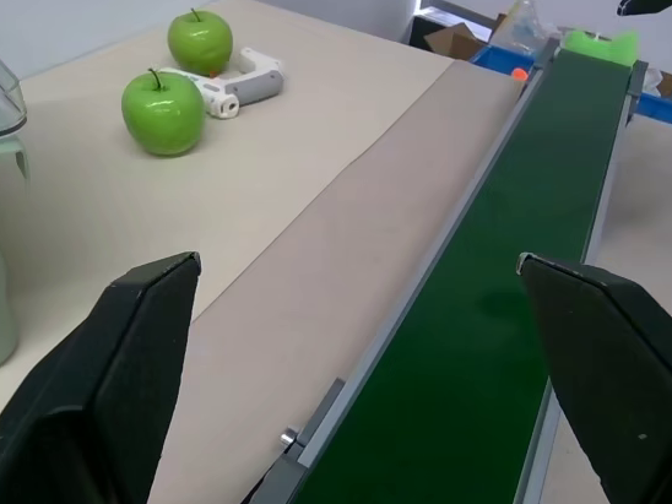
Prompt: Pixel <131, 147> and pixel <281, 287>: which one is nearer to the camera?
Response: Pixel <281, 287>

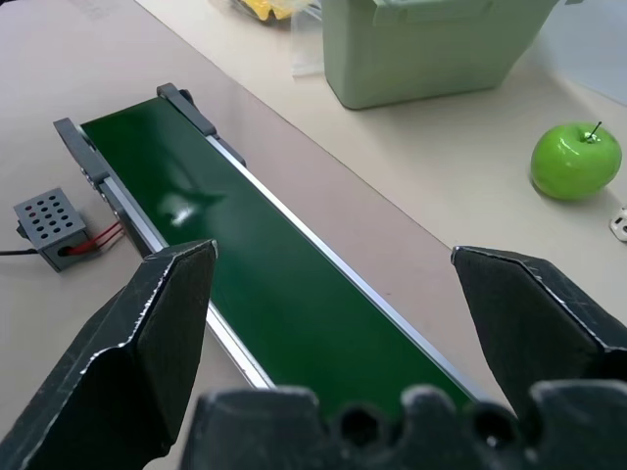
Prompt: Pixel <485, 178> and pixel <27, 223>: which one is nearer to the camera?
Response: Pixel <27, 223>

